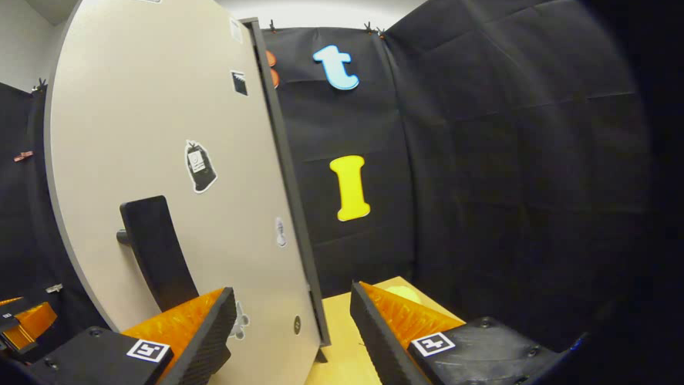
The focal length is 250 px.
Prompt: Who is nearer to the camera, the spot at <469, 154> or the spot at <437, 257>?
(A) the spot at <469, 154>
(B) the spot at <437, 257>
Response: A

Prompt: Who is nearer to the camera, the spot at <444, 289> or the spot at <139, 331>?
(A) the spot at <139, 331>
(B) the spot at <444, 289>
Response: A

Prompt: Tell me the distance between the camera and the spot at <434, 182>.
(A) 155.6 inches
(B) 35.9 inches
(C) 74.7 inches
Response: B

